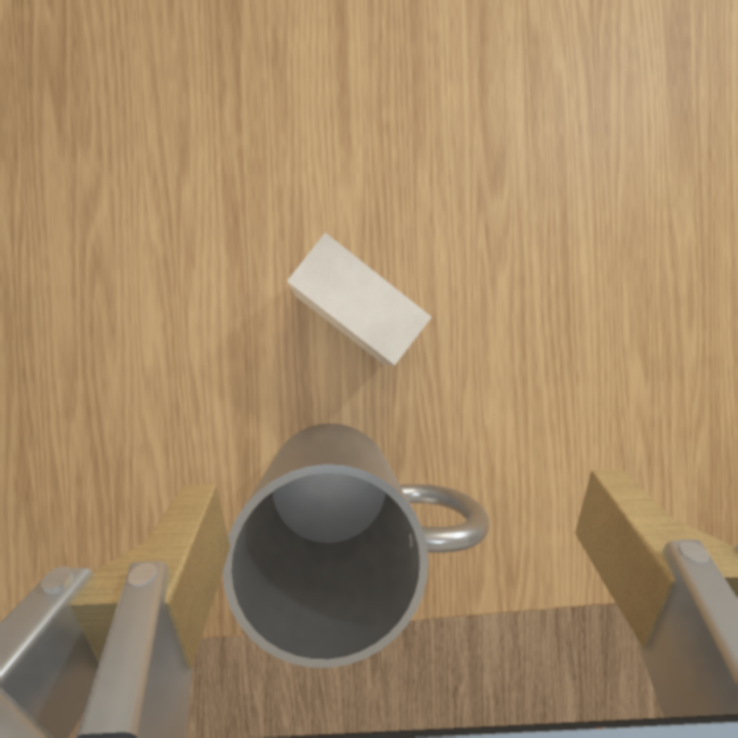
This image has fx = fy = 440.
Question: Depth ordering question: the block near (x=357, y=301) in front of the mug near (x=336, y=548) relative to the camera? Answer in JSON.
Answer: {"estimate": true}

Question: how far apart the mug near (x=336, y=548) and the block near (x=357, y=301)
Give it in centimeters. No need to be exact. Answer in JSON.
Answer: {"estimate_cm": 14}

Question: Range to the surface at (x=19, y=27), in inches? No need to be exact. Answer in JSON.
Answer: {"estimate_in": 9}

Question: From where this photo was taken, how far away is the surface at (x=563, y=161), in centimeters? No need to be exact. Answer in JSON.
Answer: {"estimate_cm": 27}

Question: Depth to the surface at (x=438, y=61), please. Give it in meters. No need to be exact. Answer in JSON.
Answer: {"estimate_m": 0.26}

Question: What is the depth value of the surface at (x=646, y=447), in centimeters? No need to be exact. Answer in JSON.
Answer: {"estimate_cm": 27}

